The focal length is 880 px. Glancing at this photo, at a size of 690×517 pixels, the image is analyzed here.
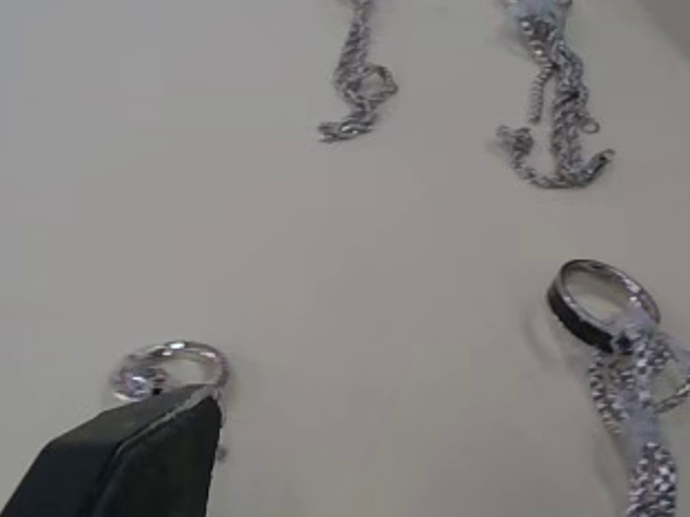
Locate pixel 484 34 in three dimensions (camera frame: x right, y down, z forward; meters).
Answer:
(0.039, -0.061, 0.242)

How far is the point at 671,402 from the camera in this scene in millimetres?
155

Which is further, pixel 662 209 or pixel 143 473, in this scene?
pixel 662 209

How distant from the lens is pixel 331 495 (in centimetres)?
14.6

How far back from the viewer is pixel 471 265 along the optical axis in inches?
7.16

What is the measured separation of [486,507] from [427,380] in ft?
0.09

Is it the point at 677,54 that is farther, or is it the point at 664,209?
the point at 677,54

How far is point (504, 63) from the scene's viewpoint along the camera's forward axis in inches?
9.13

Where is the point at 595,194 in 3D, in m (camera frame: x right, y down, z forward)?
(0.057, -0.015, 0.197)

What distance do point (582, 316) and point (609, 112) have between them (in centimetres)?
7.8

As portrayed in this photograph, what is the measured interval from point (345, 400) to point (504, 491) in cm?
3.4

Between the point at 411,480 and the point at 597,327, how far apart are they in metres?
0.05

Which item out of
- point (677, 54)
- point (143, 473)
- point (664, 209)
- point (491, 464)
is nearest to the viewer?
point (143, 473)

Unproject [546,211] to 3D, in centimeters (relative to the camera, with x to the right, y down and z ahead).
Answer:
(4.5, -1.1, 19.3)

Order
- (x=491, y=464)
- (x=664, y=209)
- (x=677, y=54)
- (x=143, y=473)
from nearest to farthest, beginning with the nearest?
(x=143, y=473), (x=491, y=464), (x=664, y=209), (x=677, y=54)

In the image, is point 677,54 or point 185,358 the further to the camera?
point 677,54

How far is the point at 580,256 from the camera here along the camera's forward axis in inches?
7.20

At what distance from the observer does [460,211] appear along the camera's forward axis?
0.19m

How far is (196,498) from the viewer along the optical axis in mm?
93

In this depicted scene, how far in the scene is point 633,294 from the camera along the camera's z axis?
0.17m

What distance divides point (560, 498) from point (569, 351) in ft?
0.10

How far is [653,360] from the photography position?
0.529 ft

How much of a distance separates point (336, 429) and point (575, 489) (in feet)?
0.14
